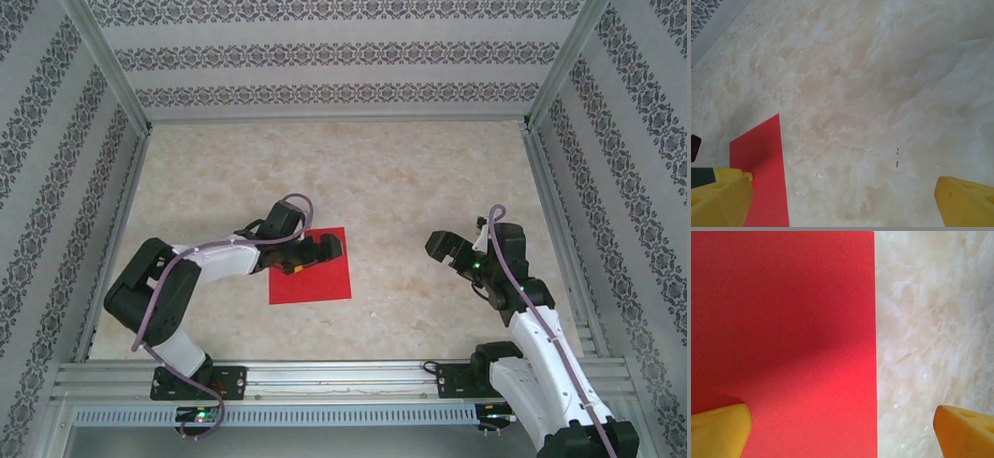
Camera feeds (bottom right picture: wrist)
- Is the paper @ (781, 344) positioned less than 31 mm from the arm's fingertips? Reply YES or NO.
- NO
